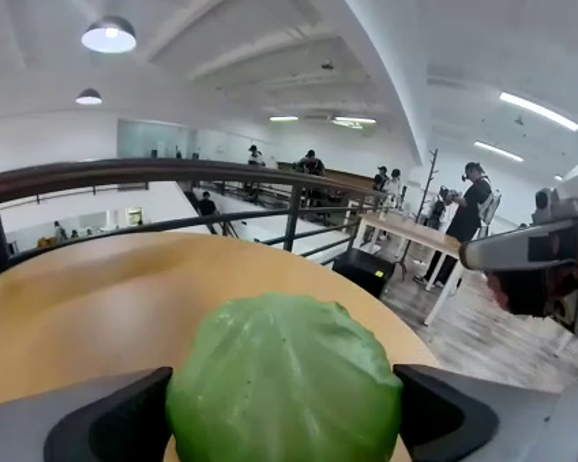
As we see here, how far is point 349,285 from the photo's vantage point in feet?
1.651

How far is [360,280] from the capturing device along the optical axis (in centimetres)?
138.2

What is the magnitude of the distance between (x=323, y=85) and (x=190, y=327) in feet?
20.136

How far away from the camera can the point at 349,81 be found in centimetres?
435.5

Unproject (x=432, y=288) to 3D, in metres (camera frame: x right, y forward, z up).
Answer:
(2.086, 2.540, -0.761)

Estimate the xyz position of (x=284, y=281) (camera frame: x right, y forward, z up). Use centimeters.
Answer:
(-1.1, 47.4, -11.9)

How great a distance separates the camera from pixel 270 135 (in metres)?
7.073

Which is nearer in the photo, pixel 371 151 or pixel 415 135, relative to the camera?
pixel 415 135

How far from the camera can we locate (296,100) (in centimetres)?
611.7

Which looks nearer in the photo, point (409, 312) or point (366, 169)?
point (409, 312)

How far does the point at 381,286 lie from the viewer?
4.298ft

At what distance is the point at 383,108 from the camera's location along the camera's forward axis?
16.705 ft

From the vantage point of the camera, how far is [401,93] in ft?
7.534

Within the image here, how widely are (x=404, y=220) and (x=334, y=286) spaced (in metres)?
1.933

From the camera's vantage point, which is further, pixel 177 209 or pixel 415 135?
pixel 177 209

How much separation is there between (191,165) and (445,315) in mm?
2741

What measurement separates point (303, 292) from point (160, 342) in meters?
0.298
